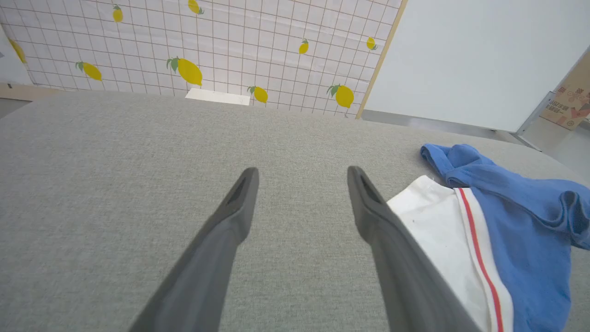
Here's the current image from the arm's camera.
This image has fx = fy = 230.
### Does pixel 173,156 fall at a range of less than 16 centimetres from the camera?
a: Yes b: No
b

### I'm trying to figure out how much farther back pixel 297,108 is than pixel 214,259. Any idea?
a: 127 centimetres b: 192 centimetres c: 84 centimetres d: 291 centimetres
c

### Measure the straight-line distance from pixel 314,131 to pixel 204,164.
a: 8 centimetres b: 4 centimetres c: 17 centimetres d: 2 centimetres
c

### Measure how far pixel 297,108 and pixel 214,259 are from each other.
a: 87 centimetres b: 176 centimetres c: 124 centimetres d: 250 centimetres
a

### Depth to pixel 204,164, please.
a: 24 centimetres b: 16 centimetres
a

### How far is pixel 419,202 from me, looking through this camera?
a: 11 centimetres b: 54 centimetres c: 25 centimetres
c

### Q: distance between pixel 173,156 and pixel 477,93?
a: 306 centimetres b: 144 centimetres c: 210 centimetres d: 447 centimetres
b

